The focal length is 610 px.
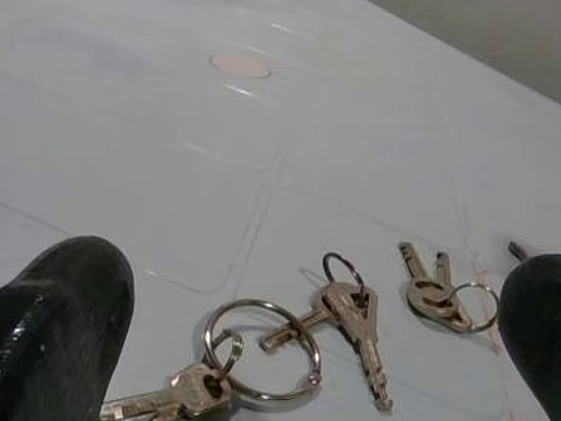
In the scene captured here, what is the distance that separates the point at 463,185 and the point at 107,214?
22.1 cm

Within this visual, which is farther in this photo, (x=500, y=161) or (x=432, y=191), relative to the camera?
(x=500, y=161)

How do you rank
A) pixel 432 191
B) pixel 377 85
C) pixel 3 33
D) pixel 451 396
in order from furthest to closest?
pixel 377 85 → pixel 3 33 → pixel 432 191 → pixel 451 396

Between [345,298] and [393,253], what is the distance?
5.0 cm

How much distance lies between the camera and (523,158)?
44.3cm

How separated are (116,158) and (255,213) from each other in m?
0.07

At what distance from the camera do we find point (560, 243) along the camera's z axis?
12.98 inches

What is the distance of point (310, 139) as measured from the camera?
372 millimetres

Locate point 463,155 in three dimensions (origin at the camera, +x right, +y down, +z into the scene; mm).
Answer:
(127, -38, 417)

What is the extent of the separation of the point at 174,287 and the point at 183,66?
10.16 inches

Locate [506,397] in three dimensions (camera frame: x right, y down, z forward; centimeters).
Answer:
(7.9, 6.6, 21.0)

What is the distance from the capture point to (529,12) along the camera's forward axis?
0.86 metres

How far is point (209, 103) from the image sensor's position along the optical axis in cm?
38.4

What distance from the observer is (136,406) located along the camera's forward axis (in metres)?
0.17

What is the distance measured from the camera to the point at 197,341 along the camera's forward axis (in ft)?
0.65

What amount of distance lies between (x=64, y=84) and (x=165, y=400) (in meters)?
0.24

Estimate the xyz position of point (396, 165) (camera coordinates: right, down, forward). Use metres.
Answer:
(0.071, -0.027, 0.370)

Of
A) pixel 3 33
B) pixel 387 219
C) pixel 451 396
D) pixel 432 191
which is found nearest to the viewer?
pixel 451 396

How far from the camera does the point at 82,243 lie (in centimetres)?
9.5

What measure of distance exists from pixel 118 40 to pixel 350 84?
18.6 centimetres

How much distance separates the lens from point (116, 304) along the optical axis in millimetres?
95

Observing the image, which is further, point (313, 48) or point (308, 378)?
point (313, 48)

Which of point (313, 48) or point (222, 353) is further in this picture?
point (313, 48)
